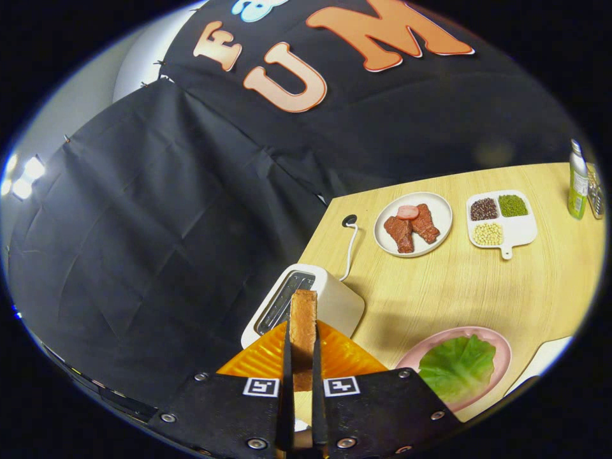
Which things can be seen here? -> A toaster, a bread-like slice, a plate of brown meat-like pieces, a divided dish, a pink plate with a green leaf, a bottle, a wooden table, black cloth and large letters.
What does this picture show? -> A gripper holds a brown slice that looks like bread near a white toaster on a wooden table set with plates of food, with black cloth behind it.
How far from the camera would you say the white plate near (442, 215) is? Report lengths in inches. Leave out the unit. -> 16.1
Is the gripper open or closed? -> Closed on a brown slice
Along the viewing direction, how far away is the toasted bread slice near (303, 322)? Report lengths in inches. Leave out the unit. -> 4.8
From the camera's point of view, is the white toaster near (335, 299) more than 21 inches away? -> nope
